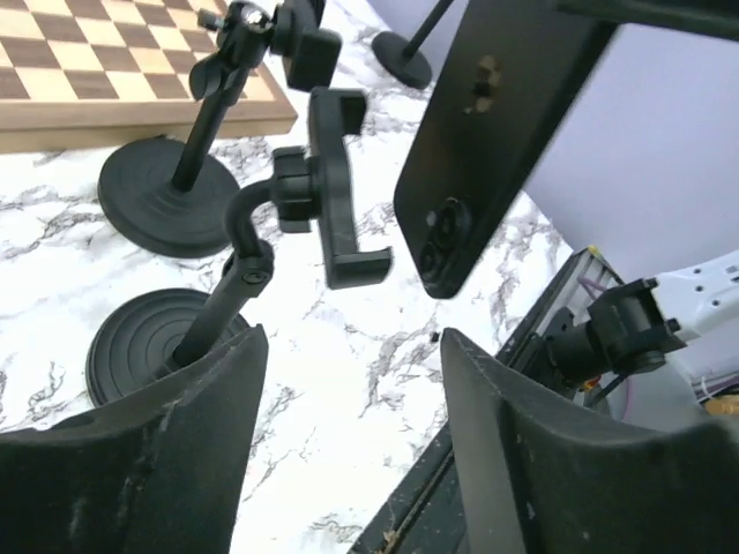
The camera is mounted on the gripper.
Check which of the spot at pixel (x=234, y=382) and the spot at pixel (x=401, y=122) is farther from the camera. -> The spot at pixel (x=401, y=122)
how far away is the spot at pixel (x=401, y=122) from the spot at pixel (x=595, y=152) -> About 32.3 cm
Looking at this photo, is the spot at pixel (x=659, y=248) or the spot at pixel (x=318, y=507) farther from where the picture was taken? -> The spot at pixel (x=659, y=248)
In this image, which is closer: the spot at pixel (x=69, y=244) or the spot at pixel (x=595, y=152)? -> The spot at pixel (x=69, y=244)
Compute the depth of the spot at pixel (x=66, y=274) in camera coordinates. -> About 30.1 cm
